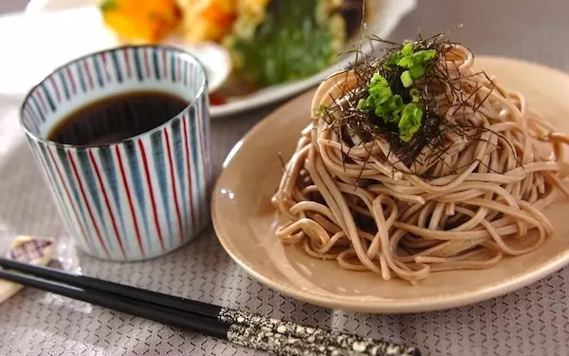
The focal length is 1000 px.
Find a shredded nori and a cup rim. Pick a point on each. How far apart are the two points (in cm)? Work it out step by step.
Shredded nori: pixel (431, 107), depth: about 38.8 cm
Cup rim: pixel (107, 50), depth: about 44.8 cm
Difference across the image: about 13.9 cm
Depth difference = 44.8 - 38.8 = 6.0 cm
Total distance = sqrt(difference across the image^2 + depth difference^2) = sqrt(13.9^2 + 6.0^2) = 15.1 cm
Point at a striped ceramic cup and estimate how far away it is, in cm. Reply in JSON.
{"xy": [130, 169], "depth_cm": 39.9}
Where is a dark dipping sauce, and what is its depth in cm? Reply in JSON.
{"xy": [117, 118], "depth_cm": 44.0}
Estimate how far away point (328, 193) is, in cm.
40.9
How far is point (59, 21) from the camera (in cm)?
57.4
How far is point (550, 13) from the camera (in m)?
0.552
